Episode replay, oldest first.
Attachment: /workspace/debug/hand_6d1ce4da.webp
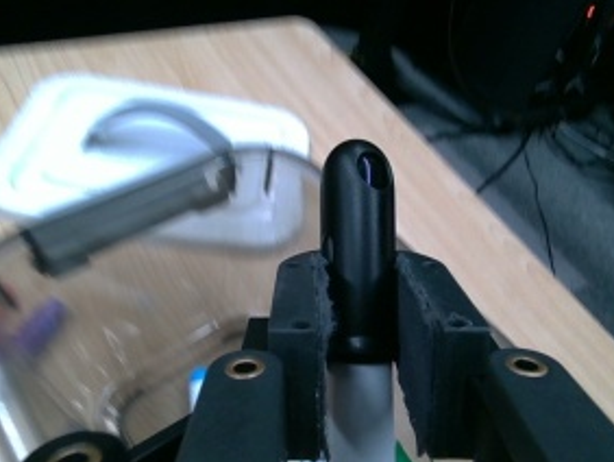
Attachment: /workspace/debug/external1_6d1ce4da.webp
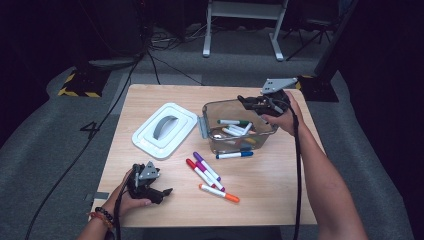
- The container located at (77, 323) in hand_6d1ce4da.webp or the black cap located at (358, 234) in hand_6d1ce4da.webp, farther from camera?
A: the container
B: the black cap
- A
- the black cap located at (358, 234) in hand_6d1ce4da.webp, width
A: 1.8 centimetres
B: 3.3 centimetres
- A
